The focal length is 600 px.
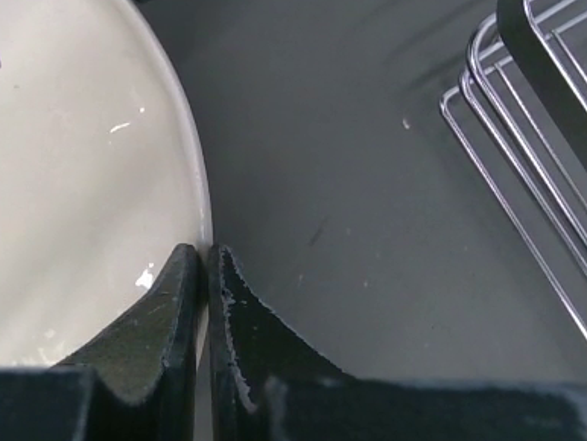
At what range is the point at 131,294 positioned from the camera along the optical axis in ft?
0.501

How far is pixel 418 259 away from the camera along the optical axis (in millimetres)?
256

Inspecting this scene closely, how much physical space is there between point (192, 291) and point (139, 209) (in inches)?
1.83

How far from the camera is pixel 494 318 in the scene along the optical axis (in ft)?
0.848

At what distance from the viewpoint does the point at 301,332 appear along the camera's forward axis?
0.245 metres

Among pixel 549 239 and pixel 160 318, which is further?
pixel 549 239

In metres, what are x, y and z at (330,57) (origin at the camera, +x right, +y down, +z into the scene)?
(0.016, -0.071, 0.258)

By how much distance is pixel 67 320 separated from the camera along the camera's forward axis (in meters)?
0.157

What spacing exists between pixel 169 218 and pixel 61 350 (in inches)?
1.91

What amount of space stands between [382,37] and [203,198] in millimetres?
150

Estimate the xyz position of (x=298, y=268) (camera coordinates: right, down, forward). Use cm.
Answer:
(0.2, 1.9, 24.7)

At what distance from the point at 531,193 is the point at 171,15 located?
0.565ft

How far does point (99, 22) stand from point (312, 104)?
0.121 meters

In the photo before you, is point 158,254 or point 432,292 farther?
point 432,292

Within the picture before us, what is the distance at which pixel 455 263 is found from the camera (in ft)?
0.847

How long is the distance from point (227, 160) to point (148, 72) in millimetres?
99

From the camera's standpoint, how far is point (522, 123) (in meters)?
0.269

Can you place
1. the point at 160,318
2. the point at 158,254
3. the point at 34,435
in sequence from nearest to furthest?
the point at 34,435 → the point at 160,318 → the point at 158,254

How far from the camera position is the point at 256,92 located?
251 mm

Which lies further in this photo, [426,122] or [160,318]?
[426,122]

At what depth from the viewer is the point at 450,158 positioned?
26.2 cm

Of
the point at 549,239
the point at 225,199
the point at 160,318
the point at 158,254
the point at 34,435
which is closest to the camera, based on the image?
the point at 34,435

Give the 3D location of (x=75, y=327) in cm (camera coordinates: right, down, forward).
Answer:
(-5.9, 2.9, 15.7)
